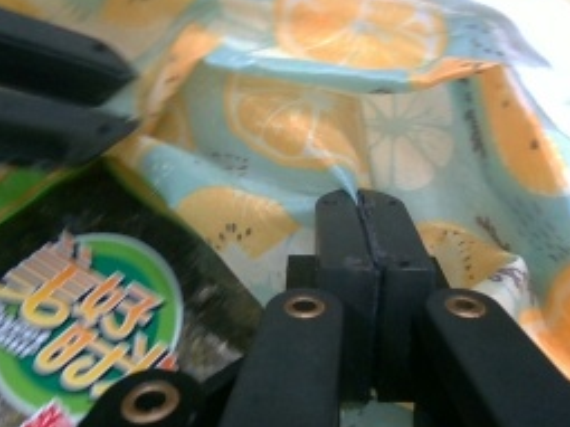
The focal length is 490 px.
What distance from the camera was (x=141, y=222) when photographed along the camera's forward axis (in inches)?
5.88

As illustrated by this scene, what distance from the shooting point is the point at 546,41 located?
22.8 cm

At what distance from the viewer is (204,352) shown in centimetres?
13.4

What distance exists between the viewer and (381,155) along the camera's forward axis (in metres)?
0.118

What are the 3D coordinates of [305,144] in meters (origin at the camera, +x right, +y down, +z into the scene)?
(0.005, -0.016, 0.112)

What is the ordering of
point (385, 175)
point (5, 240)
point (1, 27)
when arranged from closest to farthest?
point (1, 27)
point (385, 175)
point (5, 240)

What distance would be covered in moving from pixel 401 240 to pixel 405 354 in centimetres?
1.9

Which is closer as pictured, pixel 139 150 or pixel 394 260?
pixel 394 260

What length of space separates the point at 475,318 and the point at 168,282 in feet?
0.316

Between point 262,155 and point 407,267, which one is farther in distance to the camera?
point 262,155

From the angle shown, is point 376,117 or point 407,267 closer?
point 407,267

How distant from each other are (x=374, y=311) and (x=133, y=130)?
0.247 feet

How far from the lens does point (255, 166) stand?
0.386 ft

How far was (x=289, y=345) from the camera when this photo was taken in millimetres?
63

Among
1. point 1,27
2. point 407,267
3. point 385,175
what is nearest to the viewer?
point 407,267

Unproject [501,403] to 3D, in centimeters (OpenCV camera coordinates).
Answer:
(2.3, 2.1, 5.2)

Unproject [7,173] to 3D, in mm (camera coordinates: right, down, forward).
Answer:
(-83, -12, 149)

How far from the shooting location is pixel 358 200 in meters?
0.099

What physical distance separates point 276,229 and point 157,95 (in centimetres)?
5.2

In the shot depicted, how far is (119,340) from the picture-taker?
135 millimetres

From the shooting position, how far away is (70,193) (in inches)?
5.93
